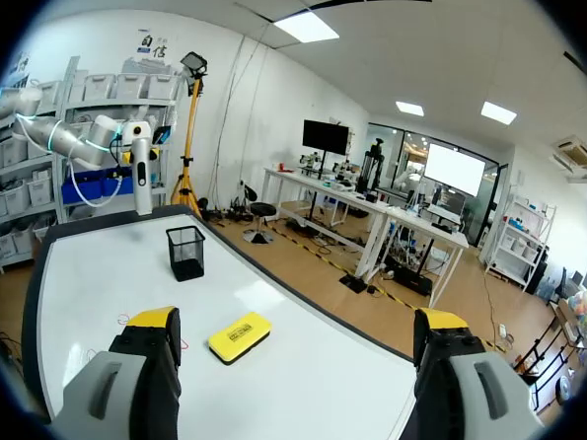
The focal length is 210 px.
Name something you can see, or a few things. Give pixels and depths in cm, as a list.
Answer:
- eraser (240, 336): 28.2 cm

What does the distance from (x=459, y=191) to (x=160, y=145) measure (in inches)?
112.82

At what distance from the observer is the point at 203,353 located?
25.9cm

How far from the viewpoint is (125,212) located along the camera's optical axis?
62.7cm

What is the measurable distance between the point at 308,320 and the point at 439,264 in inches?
101.51

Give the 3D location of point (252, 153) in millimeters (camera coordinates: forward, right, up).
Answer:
(2957, -620, 993)

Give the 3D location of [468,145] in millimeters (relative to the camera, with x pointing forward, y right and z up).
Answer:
(3656, 4448, 1925)

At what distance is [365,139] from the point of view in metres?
5.578

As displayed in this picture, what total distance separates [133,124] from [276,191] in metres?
3.125

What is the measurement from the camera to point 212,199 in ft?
8.971

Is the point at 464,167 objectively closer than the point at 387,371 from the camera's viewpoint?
No

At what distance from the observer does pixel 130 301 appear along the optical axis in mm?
296

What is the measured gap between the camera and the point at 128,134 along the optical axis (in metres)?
0.382

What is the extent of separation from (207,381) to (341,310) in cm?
145.9

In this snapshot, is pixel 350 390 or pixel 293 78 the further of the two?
pixel 293 78

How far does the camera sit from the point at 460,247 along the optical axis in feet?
3.989

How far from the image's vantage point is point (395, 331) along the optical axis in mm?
1297

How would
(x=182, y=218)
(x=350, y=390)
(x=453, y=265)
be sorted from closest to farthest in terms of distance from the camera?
(x=350, y=390)
(x=182, y=218)
(x=453, y=265)
